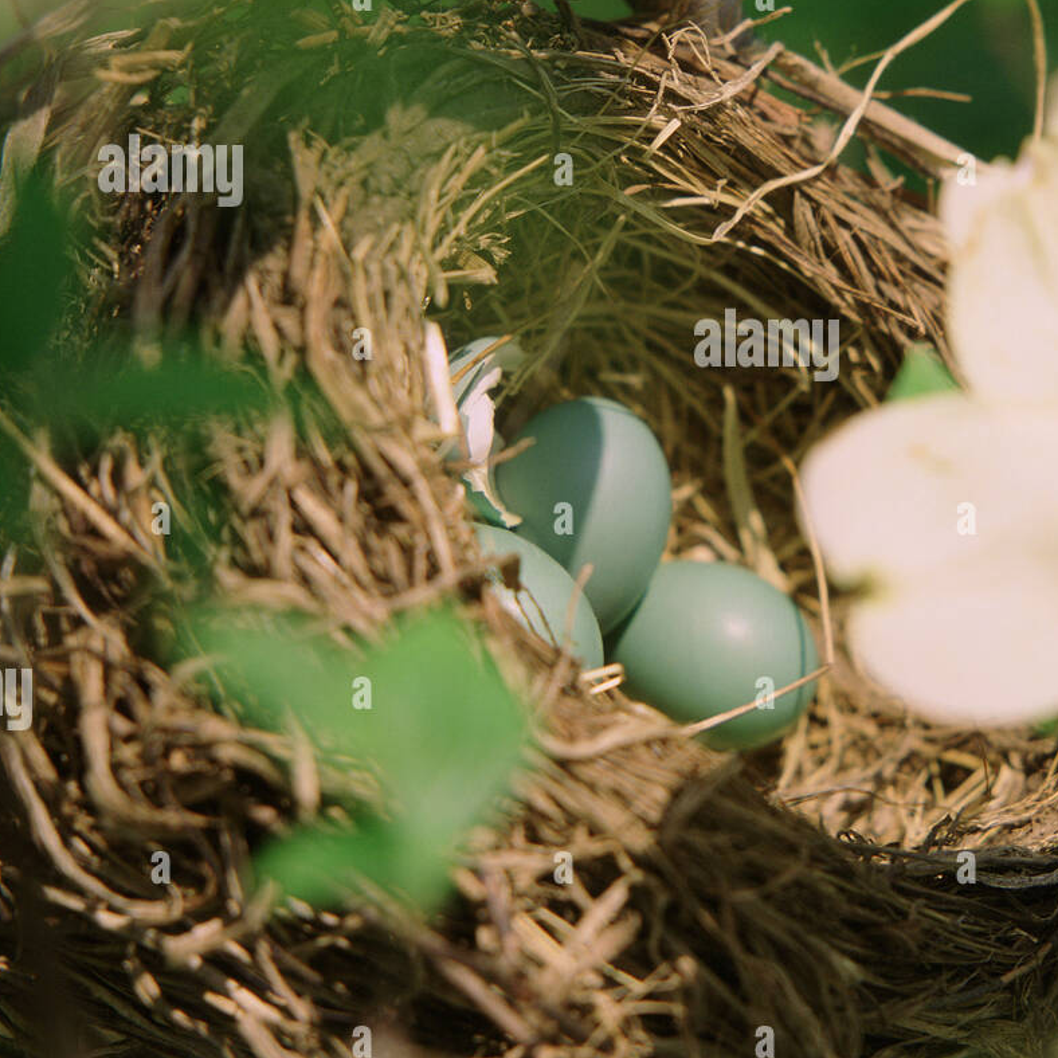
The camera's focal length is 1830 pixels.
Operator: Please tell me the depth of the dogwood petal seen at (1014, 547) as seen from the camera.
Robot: Approximately 18.6 cm.
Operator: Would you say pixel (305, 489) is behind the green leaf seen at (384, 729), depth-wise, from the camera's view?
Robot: Yep
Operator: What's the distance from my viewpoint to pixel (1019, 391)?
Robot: Maybe 18.7 cm.
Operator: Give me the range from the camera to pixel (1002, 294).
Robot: I'd say 19.2 cm.
